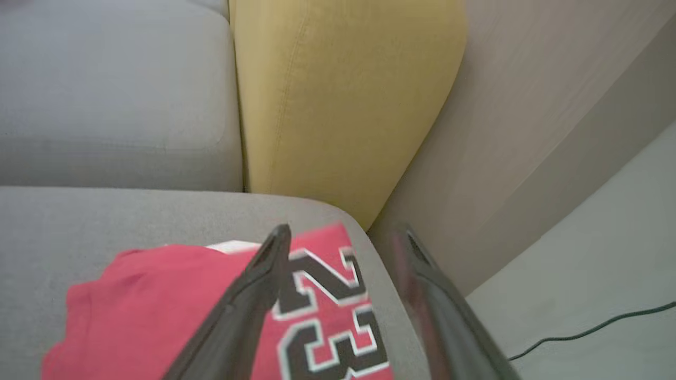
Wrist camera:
From where the camera stands, is pixel column 615, row 25 or pixel column 68, row 321 closer?
pixel column 68, row 321
The yellow backrest at column 338, row 105: more than 84 cm from the lens or not? Reply YES or NO.
NO
How far into the scene is pixel column 283, row 106, counting from the camera? I need it in cm. Number only.
38.1
Could you estimate how far pixel column 405, row 358 is from the camera? I need it in cm. Number only.
27.0
What's the z-distance of pixel column 323, row 87 from the camera? I need it in cm. Number only.
35.7
Work out which of pixel column 395, row 119 and pixel column 244, row 64 is closer to the camera.
pixel column 395, row 119
how far is pixel column 283, row 106 from the yellow backrest at column 338, row 105 in real life
I need it in cm. Number only.
8.0
